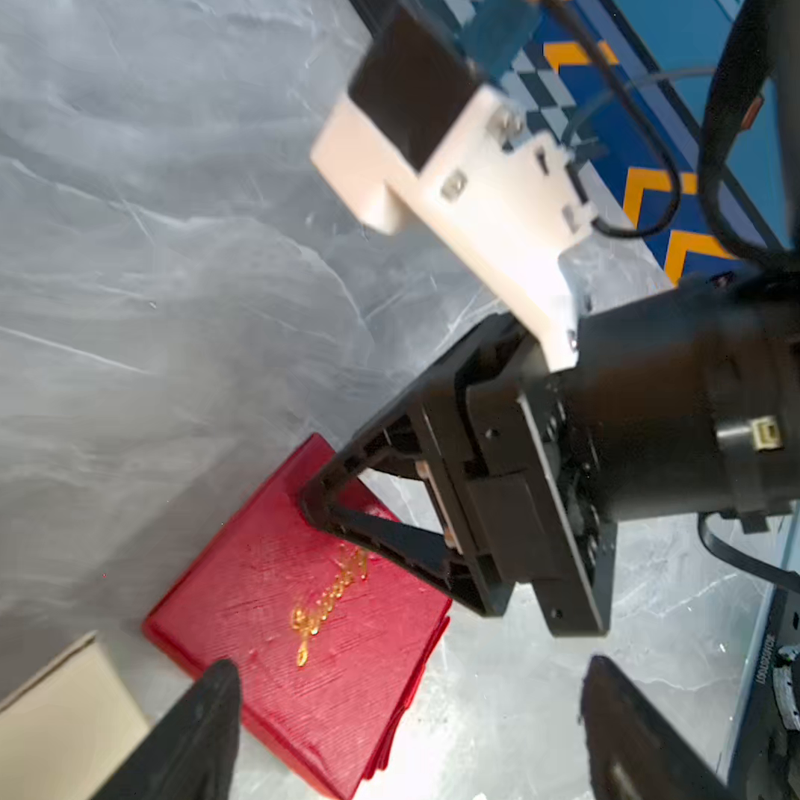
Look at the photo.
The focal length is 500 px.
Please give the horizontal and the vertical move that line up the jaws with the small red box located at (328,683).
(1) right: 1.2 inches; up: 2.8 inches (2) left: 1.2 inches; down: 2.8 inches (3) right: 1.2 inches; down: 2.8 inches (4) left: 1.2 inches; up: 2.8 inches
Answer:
(2)
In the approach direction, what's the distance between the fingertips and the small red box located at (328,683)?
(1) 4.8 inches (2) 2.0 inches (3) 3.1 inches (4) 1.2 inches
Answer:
(2)
